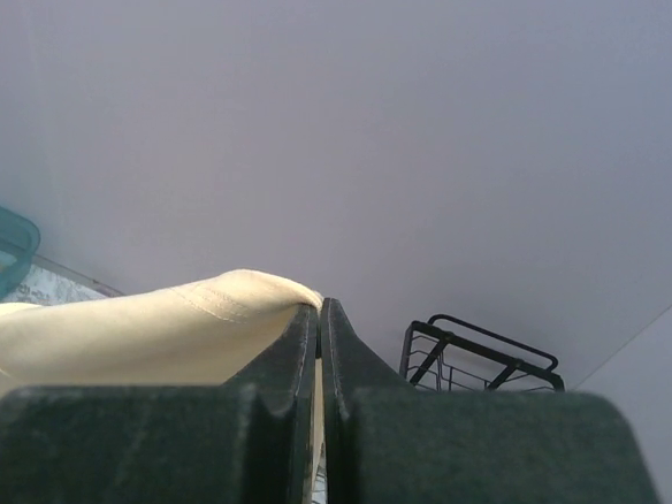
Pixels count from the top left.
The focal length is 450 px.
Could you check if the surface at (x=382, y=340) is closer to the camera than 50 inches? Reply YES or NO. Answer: YES.
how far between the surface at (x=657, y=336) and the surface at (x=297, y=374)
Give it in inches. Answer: Approximately 20.9 inches.
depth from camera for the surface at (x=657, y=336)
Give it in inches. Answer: Approximately 18.9 inches.
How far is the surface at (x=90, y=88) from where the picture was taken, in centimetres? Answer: Approximately 56.5 centimetres.
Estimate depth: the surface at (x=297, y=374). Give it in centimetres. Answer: Approximately 8.4 centimetres.
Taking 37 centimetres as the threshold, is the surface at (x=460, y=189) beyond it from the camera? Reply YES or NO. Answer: YES.
